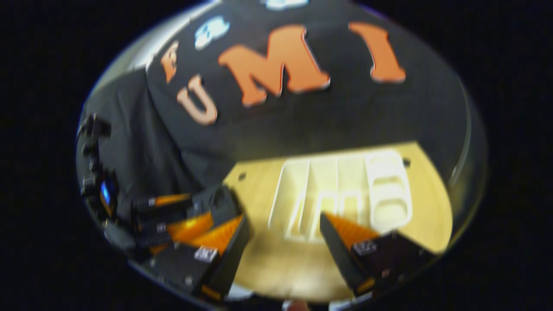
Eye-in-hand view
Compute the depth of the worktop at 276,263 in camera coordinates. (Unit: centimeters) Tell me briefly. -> Close to 29.6 cm.
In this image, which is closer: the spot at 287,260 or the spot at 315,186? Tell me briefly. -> Should be the spot at 287,260.
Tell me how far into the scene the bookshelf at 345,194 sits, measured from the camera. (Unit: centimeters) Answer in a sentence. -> That's 41.5 cm.
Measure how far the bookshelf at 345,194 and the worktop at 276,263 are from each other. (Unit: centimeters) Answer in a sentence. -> That's roughly 33.7 cm.
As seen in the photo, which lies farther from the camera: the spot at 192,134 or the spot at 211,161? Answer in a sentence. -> The spot at 211,161 is the more distant one.
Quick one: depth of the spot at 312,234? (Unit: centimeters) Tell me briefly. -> Somewhere near 34.7 cm.
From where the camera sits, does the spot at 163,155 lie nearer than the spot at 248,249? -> no
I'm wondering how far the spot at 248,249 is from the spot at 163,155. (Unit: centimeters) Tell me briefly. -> Close to 84.9 cm.
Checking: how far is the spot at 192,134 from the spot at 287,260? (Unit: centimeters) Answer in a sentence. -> It's about 88.7 cm.
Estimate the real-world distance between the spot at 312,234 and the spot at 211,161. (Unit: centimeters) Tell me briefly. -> About 87.7 cm apart.
